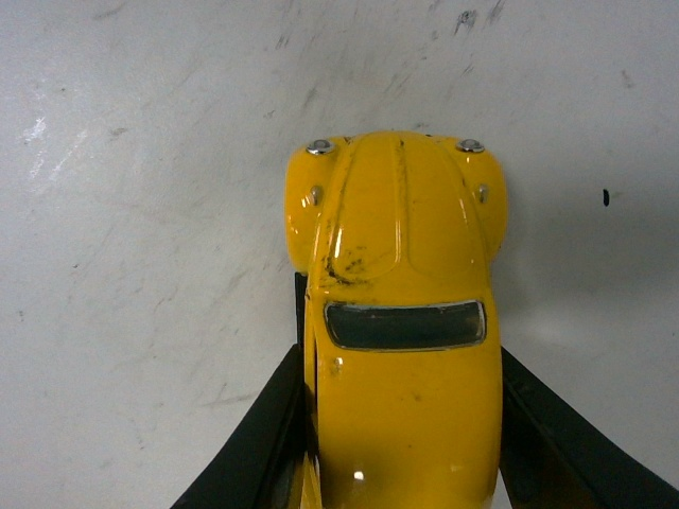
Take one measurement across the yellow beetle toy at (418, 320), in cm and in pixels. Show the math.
Physical size ≈ 3.6 cm
Edge pixels: (305, 320), (497, 320)
Apparent size = 497 − 305 = 192 px
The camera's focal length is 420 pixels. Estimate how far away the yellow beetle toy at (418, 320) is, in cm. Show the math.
Depth = focal length × physical size / apparent size = 420 × 3.6 / 192 = 7.9 cm
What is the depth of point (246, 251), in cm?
10.4
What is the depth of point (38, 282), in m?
0.10
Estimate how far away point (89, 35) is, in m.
0.09
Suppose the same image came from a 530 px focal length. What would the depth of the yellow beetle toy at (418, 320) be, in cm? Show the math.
Depth = focal length × physical size / apparent size = 530 × 3.6 / 192 = 9.9 cm
